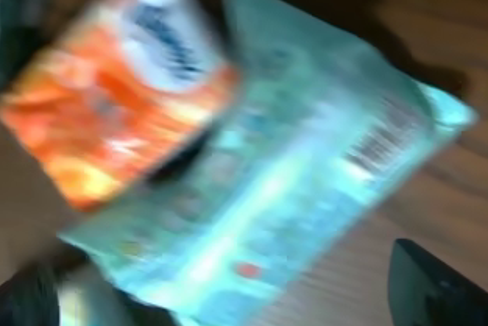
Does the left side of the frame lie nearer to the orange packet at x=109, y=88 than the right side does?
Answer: Yes
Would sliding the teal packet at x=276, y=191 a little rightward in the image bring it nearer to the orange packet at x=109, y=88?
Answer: No
